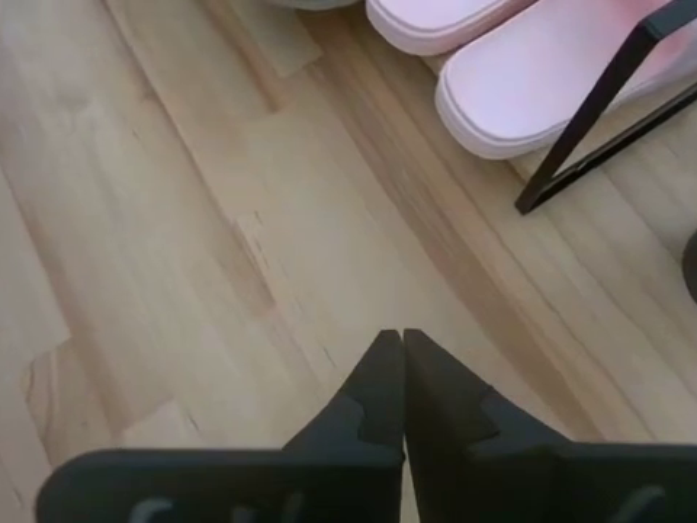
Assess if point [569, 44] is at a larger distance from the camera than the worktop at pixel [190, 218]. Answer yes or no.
no
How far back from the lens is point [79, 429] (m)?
Depth: 0.33 m.
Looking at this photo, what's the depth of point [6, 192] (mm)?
The depth is 391 mm.
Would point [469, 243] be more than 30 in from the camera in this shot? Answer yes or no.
no
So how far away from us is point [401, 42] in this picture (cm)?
Estimated at 31 cm.
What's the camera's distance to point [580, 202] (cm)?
Close to 34 cm.
